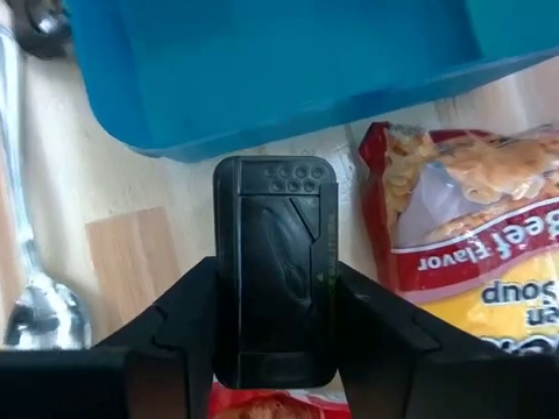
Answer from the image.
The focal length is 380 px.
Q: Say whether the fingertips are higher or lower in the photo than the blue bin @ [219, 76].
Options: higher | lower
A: lower
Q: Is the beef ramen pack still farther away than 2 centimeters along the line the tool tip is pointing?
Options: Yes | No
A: Yes
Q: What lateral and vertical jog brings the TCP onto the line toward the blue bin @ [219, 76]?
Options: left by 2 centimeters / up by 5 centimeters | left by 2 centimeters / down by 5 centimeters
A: left by 2 centimeters / up by 5 centimeters
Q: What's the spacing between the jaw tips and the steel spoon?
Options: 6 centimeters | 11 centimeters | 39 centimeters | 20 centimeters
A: 11 centimeters
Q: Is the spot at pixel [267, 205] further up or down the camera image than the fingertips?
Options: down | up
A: up
